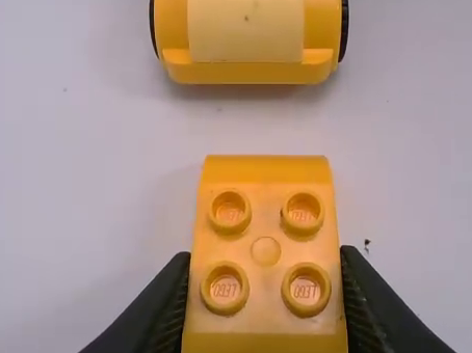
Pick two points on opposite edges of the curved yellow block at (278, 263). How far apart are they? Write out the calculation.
True size: about 3.1 cm
Endpoints: (190, 263), (340, 263)
Size in pixels = 340 - 190 = 150 px
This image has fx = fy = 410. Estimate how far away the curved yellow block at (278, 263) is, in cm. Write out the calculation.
Distance from the camera = focal length * true size / size in pixels = 410 * 3.1 / 150 = 8.5 cm
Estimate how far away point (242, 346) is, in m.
0.077
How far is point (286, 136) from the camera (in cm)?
12.7
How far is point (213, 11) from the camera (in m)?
0.110
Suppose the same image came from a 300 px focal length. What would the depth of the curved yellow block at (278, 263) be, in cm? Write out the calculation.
Distance from the camera = focal length * true size / size in pixels = 300 * 3.1 / 150 = 6.2 cm
